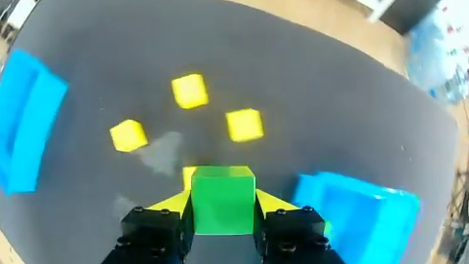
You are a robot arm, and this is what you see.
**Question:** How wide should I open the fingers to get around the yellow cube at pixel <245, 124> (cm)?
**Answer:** 3.7 cm

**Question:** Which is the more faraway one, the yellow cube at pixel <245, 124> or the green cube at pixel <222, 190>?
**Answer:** The yellow cube

